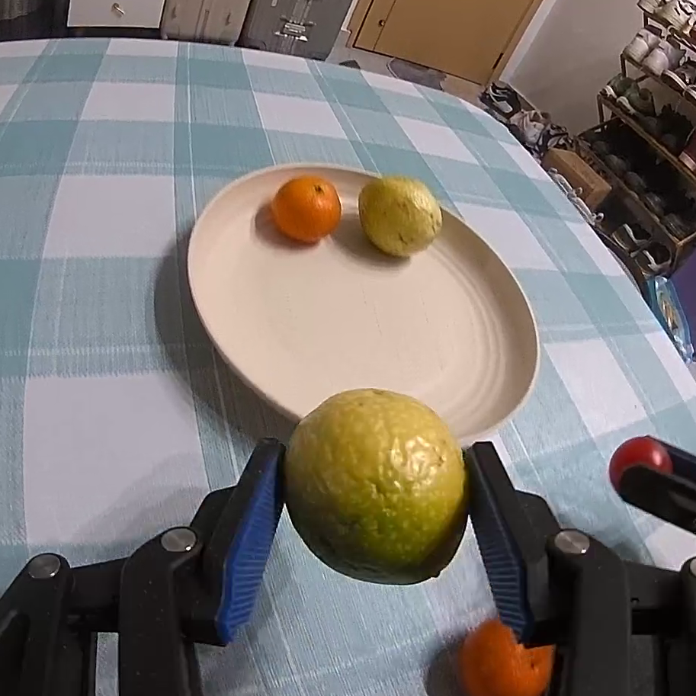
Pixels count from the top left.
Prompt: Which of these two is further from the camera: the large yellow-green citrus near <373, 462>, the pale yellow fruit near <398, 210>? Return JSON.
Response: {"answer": "pale yellow fruit"}

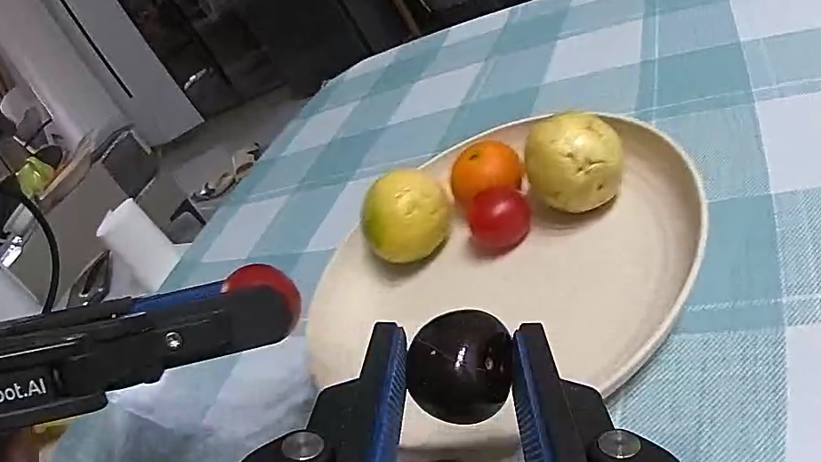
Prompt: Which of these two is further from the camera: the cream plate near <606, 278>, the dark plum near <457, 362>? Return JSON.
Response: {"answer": "cream plate"}

